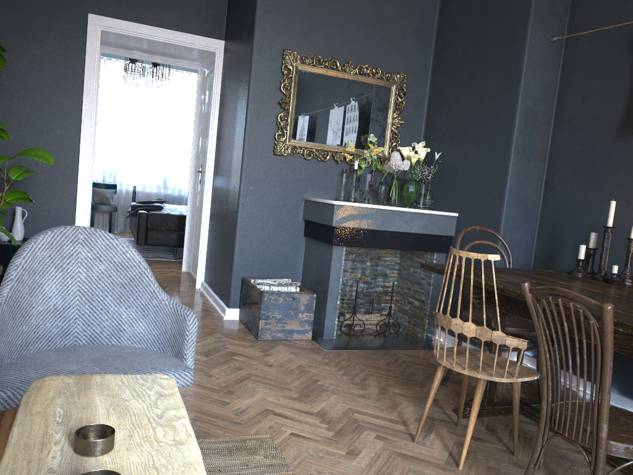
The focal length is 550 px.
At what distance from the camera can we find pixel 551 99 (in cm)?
360

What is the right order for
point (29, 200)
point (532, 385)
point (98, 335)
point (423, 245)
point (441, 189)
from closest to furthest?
point (98, 335) → point (532, 385) → point (29, 200) → point (423, 245) → point (441, 189)

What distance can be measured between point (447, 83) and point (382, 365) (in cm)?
226

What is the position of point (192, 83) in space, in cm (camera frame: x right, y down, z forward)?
(-209, -275, 924)

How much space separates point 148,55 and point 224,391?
13.6 ft

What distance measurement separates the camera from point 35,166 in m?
4.56

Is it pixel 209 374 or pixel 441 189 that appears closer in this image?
pixel 209 374

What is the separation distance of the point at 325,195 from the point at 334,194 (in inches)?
3.1

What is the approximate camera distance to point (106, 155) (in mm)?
8905

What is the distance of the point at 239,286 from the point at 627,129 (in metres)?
2.74

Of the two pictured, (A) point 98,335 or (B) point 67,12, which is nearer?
(A) point 98,335

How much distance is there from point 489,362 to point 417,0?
319cm

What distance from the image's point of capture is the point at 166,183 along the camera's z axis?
9.29m

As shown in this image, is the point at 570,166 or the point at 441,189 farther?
the point at 441,189

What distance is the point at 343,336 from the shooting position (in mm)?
3969

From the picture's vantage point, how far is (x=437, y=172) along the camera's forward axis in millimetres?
4311

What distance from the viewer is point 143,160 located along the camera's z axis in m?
9.16

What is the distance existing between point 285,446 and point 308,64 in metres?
2.88

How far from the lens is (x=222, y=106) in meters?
4.83

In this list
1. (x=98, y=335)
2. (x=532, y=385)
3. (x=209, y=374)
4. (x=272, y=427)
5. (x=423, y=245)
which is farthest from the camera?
(x=423, y=245)

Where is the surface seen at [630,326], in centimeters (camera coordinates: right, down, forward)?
(94, 24, 164)

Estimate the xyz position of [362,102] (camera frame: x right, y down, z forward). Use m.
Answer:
(0.36, -1.13, 4.29)

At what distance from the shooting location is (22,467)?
850 millimetres
